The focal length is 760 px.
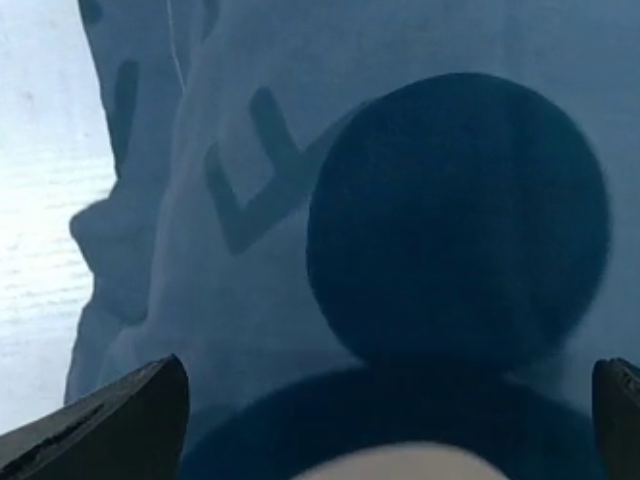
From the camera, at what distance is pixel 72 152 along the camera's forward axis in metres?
0.35

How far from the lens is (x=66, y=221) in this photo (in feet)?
1.13

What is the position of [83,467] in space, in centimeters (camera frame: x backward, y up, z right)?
(-10.7, -3.2, -3.2)

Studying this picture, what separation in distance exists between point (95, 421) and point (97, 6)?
27.0cm

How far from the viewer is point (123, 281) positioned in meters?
0.33

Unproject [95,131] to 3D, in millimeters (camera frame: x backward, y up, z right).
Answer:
(-348, 47, -97)

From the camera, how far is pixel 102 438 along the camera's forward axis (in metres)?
0.11

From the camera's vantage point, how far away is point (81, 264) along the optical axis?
13.55 inches

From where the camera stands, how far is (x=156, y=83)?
13.08 inches

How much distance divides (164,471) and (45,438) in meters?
0.04

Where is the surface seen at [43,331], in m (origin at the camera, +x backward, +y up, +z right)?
(-0.340, -0.040, -0.118)

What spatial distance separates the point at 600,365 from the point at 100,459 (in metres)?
0.09

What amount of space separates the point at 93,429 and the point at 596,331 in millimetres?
126

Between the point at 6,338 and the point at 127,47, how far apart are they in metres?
0.14

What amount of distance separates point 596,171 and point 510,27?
4.2 centimetres

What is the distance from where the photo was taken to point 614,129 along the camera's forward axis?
18.6cm

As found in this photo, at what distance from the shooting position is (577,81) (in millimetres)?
186

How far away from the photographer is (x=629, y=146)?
18.6 centimetres
